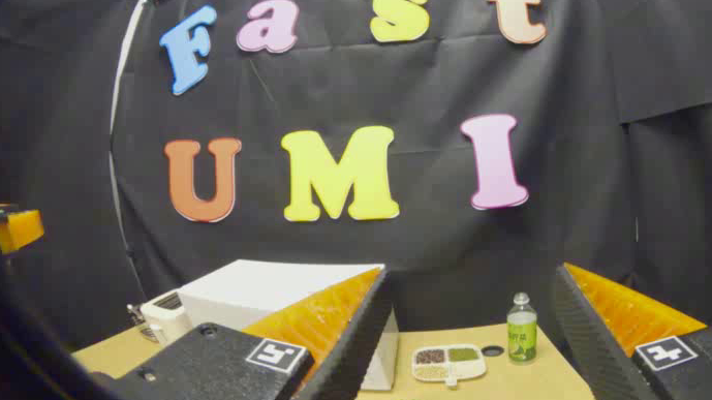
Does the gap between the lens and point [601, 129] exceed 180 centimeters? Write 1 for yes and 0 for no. 0
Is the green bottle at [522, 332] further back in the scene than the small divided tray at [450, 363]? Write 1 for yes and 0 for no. 0
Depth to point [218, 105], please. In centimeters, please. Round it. ~103 centimeters.
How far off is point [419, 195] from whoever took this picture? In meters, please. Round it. ~0.94 meters.
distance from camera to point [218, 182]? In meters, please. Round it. ~1.05 meters.
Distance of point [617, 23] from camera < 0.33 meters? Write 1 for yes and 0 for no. 0
